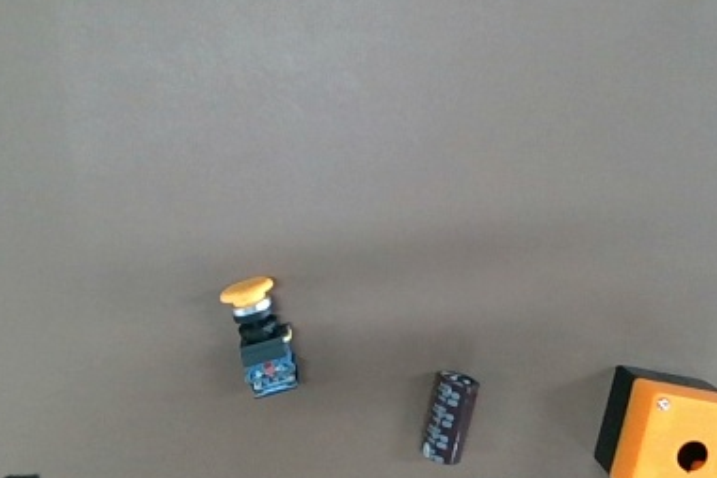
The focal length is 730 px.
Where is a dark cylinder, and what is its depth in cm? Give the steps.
Location: (450, 416)
Endpoints: (437, 461), (459, 373)
Size in the image = sqrt((459 - 437)^2 + (461 - 373)^2) = 91 px
Real size ≈ 6.6 cm
Depth = focal length * real size / size in the image = 730 * 6.6 / 91 = 52.9 cm
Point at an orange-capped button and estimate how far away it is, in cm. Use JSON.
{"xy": [262, 337], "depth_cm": 51.0}
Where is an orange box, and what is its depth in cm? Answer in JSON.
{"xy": [676, 441], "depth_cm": 48.2}
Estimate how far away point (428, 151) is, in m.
0.518
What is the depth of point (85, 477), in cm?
55.5
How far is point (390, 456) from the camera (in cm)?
55.1
